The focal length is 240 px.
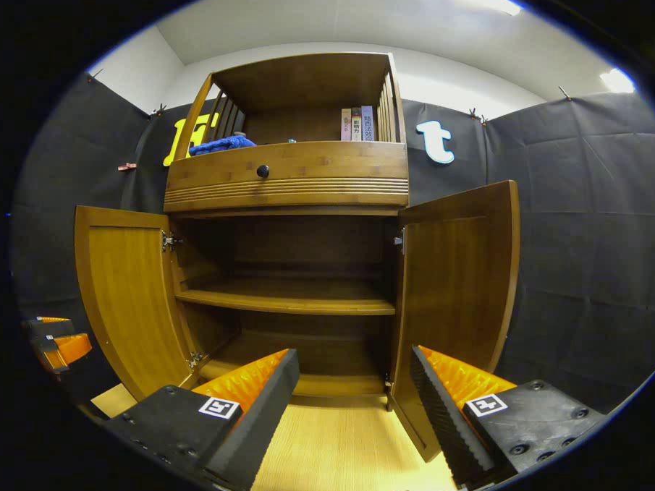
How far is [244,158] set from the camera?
0.437 metres

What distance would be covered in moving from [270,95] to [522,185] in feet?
3.990

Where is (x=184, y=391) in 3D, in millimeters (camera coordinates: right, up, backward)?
(-67, -73, -69)

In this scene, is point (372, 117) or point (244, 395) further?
point (372, 117)

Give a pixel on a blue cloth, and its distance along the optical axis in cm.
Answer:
(219, 144), 47.2 cm

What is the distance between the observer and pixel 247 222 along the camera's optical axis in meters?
0.802

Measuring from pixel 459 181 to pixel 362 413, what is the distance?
121.1cm

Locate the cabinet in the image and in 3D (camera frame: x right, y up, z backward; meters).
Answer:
(292,299), at (-0.081, -0.139, -0.512)

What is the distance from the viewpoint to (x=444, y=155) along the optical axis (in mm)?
998

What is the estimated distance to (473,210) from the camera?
0.202 m

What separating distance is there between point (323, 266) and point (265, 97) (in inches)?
30.38

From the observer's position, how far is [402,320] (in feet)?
1.344

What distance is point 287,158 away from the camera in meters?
0.431

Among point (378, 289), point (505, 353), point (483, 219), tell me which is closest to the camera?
point (483, 219)

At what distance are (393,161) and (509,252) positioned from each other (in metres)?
0.335

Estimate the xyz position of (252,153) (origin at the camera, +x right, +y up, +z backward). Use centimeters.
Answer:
(-16.2, 21.6, -43.5)

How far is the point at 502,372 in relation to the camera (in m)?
0.782

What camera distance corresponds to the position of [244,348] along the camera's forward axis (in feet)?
2.266

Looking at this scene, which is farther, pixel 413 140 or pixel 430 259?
pixel 413 140
